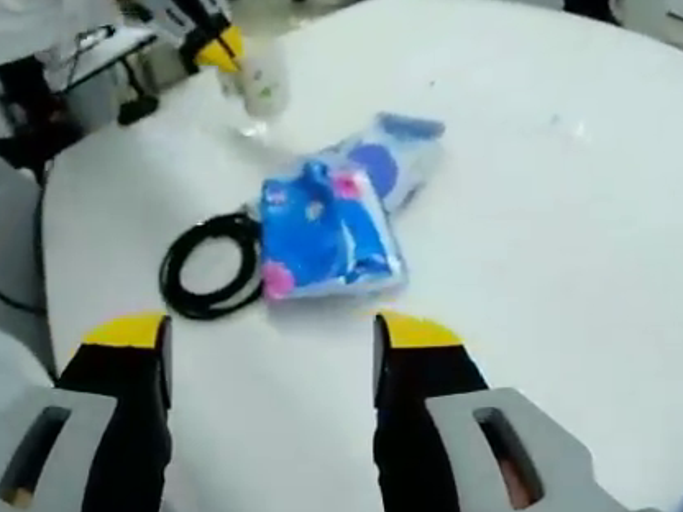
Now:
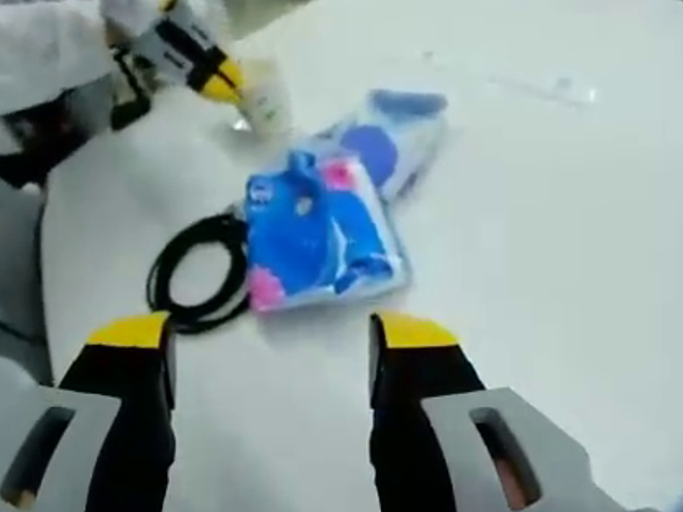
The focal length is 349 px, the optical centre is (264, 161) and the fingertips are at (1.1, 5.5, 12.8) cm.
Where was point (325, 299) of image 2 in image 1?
[335, 290]
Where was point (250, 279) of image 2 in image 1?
[263, 270]
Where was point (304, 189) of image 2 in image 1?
[316, 195]
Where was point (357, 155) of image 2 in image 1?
[363, 168]
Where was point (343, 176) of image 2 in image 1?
[350, 186]
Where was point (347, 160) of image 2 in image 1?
[354, 172]
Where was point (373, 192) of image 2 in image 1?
[376, 202]
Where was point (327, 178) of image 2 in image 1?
[336, 186]
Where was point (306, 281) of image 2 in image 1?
[317, 274]
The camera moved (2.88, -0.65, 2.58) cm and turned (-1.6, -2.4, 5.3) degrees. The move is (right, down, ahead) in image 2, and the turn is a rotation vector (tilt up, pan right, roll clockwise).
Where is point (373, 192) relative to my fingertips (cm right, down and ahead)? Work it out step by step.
Match in image 1: (376, 202)
Lens distortion: too large to triangulate
Depth: about 26.6 cm
Right of the camera: about 8.6 cm
Down from the camera: about 2.5 cm
From the fingertips = (right, down, depth) - fingertips = (8.6, 2.5, 26.6) - (1.1, 5.5, 12.8) = (7.5, -3.0, 13.8) cm
Between the fingers? no
